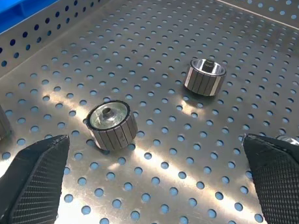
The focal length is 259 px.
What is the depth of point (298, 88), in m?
0.302
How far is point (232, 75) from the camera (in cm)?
30.9
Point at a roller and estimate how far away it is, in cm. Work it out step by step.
Pixel: (111, 124)
Opposite edges: (102, 104), (123, 148)
Apparent size = √((123 − 102)² + (148 − 104)²) = 49 px
True size ≈ 4.3 cm
Distance = focal length × true size / apparent size = 259 × 4.3 / 49 = 22.7 cm
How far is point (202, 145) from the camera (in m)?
0.238
